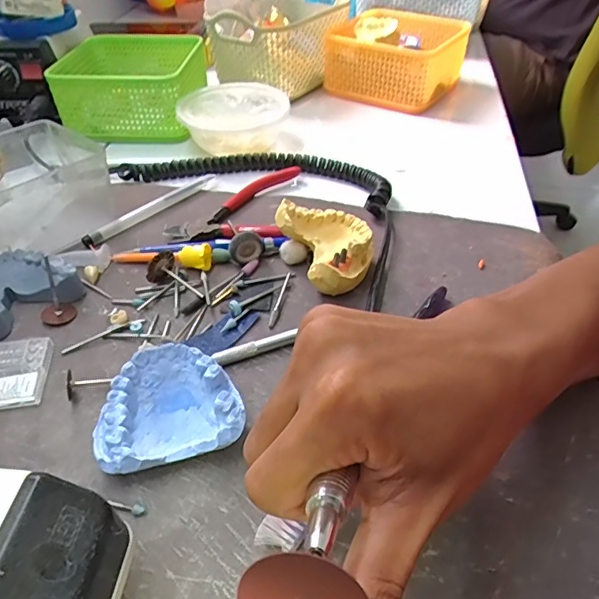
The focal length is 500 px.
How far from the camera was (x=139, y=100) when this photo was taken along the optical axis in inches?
18.86

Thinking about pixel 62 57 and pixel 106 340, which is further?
pixel 62 57

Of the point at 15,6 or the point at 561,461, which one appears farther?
the point at 15,6

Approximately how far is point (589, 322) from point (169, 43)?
20.33 inches

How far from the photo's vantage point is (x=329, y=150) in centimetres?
68.8

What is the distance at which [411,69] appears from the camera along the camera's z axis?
0.520m

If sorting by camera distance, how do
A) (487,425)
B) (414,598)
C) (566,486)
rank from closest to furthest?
(487,425) < (414,598) < (566,486)

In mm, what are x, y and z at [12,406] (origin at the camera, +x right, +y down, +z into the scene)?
(-154, 57, 270)

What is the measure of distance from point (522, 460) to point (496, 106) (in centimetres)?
47.0

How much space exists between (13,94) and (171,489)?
1.508 ft

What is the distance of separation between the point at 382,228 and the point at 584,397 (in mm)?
179

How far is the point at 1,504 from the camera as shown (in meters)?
0.164

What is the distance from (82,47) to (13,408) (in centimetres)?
41.3

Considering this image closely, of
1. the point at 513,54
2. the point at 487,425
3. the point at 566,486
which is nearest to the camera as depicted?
the point at 487,425

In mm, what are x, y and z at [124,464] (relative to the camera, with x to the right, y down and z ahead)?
(-79, 75, 228)

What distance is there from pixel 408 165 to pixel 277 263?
1.143ft

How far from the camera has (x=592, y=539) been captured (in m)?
0.219

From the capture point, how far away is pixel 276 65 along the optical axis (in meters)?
0.529

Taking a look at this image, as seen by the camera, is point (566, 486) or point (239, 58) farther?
point (239, 58)

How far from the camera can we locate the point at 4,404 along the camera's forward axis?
27.0cm

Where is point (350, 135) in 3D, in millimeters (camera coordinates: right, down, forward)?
(65, -209, 642)

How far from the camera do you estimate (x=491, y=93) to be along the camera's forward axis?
0.633m

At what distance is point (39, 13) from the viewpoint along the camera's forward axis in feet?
1.583
